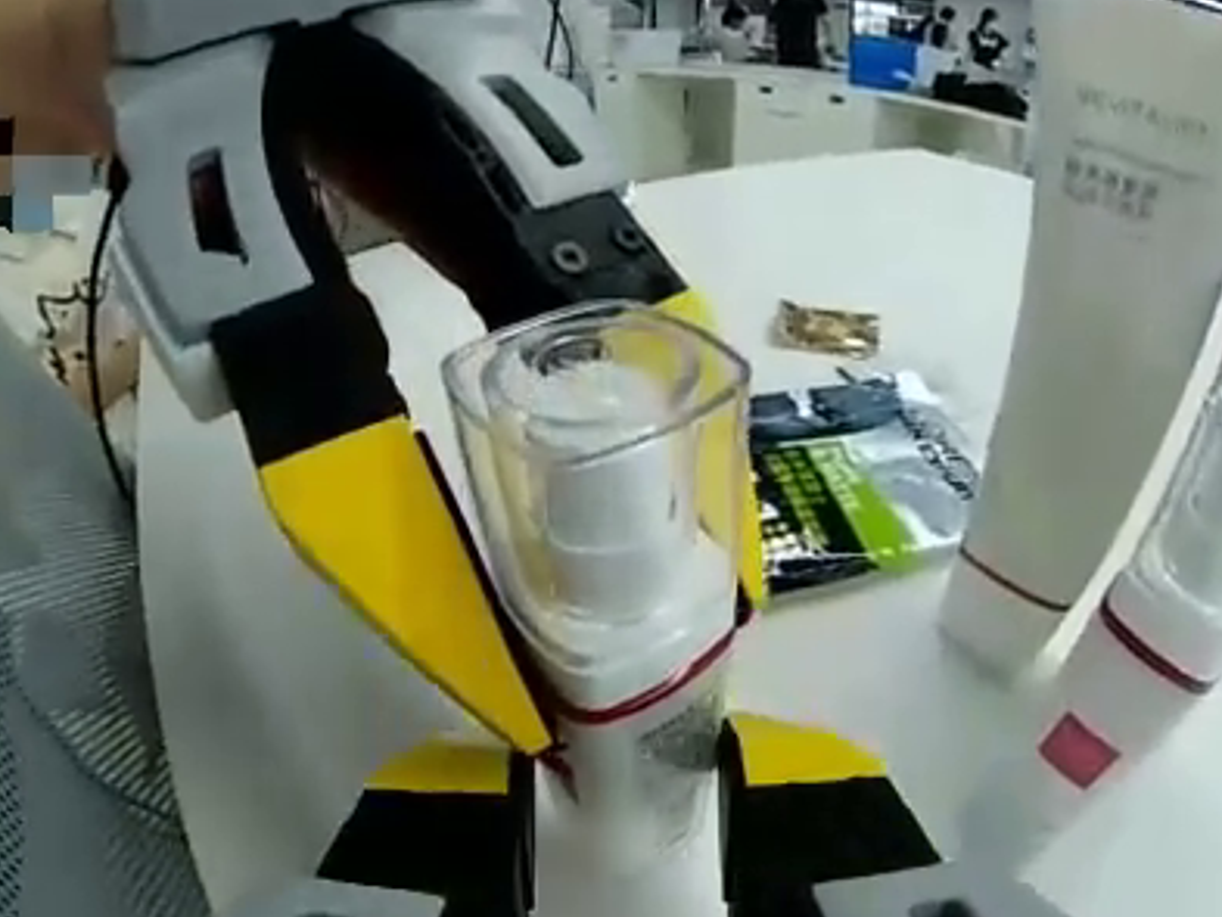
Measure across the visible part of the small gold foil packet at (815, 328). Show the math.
Physical size: about 6.2 cm
Opposite edges: (776, 322), (878, 338)
Size in pixels = sqrt((878 - 776)^2 + (338 - 322)^2) = 103 px
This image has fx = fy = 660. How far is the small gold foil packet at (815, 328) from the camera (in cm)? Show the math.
Distance from the camera = focal length * physical size / size in pixels = 660 * 6.2 / 103 = 39.7 cm
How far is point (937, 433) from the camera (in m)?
0.28
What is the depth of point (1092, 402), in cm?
12.7
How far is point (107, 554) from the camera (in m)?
0.22
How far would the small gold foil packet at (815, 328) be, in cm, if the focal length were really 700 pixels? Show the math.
Distance from the camera = focal length * physical size / size in pixels = 700 * 6.2 / 103 = 42.1 cm
